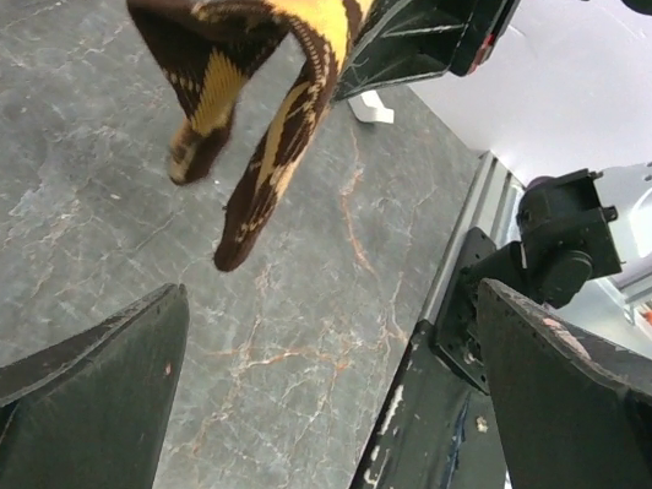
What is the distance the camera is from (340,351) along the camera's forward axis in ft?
1.23

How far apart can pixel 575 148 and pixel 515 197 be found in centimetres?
10.3

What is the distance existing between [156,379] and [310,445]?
0.724 feet

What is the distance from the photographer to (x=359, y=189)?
497 millimetres

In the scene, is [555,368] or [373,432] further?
[373,432]

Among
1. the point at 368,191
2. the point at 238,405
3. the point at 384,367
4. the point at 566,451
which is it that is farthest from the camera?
the point at 368,191

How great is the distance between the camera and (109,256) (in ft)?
1.00

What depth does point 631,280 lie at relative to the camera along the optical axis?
29.81 inches

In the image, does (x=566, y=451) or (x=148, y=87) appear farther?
(x=148, y=87)

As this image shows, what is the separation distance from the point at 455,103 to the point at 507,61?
0.289ft

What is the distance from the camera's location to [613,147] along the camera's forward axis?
682mm

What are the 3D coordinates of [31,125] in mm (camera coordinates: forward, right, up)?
(319, -177, 72)

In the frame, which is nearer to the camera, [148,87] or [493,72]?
[148,87]

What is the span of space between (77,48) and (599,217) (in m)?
0.40

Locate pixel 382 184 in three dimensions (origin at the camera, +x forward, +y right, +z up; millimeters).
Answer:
(527, 57, 60)

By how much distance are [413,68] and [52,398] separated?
204 mm

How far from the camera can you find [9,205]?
28.6 centimetres

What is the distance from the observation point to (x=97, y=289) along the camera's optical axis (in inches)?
11.46

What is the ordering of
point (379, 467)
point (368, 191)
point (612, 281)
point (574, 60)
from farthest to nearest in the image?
point (612, 281)
point (574, 60)
point (368, 191)
point (379, 467)

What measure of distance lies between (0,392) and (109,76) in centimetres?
35.0

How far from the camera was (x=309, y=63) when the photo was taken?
0.15 m

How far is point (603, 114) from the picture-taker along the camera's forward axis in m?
0.66

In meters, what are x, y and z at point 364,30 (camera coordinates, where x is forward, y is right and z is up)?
(0.198, 0.015, 0.081)
